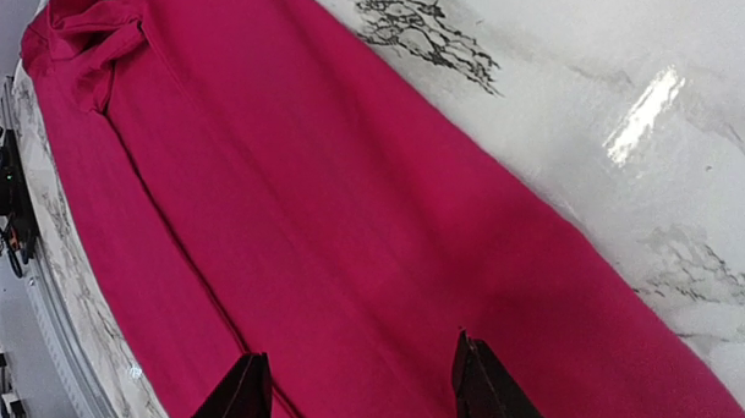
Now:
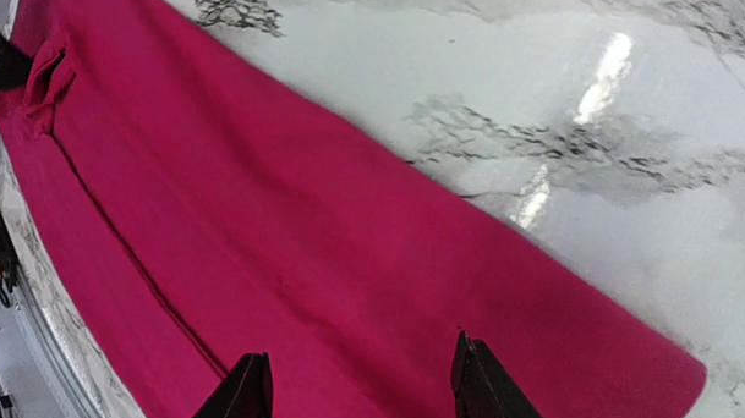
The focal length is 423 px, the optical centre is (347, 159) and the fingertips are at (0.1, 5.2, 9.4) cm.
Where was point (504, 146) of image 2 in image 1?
[729, 291]
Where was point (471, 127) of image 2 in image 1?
[705, 267]
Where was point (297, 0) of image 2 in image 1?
[525, 53]
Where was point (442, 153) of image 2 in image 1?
[670, 287]
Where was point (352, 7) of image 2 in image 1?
[599, 88]
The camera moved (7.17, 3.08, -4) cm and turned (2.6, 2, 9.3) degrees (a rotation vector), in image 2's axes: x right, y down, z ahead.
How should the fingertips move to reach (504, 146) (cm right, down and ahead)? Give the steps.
Match in image 1: (729, 291)
Lens distortion: too large to triangulate
Depth ≈ 13.4 cm
Right of the camera ≈ 5.2 cm
Down from the camera ≈ -0.5 cm
From the fingertips = (right, down, depth) − fingertips = (5.2, -0.5, 13.4) − (0.1, 5.2, 9.4) = (5.1, -5.7, 4.0) cm
If I closed now, would that point be between the fingertips? no
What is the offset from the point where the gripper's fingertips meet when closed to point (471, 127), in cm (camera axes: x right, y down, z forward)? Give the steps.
Match in image 1: (705, 267)
Lens distortion: too large to triangulate
Depth ≈ 13.9 cm
Right of the camera = (x − centre x) × depth ÷ focal length = (471 − 347) × 13.9 ÷ 423 = 4.1 cm
Down from the camera = (y − centre y) × depth ÷ focal length = (127 − 159) × 13.9 ÷ 423 = -1.1 cm
From the fingertips = (right, down, depth) − fingertips = (4.1, -1.1, 13.9) − (0.1, 5.2, 9.4) = (4.0, -6.3, 4.5) cm
If I closed now, would that point be between the fingertips? no
